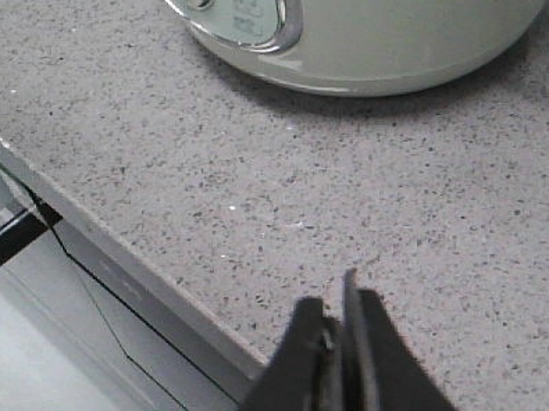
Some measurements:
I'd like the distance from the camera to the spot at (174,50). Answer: approximately 0.434 metres
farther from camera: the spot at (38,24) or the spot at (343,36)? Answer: the spot at (38,24)
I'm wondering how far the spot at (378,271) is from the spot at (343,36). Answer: approximately 0.118 metres
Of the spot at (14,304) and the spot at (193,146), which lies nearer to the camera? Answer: the spot at (193,146)
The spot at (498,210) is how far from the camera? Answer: approximately 0.347 metres
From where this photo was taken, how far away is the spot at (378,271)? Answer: approximately 0.332 metres
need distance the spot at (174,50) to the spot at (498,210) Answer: approximately 0.223 metres
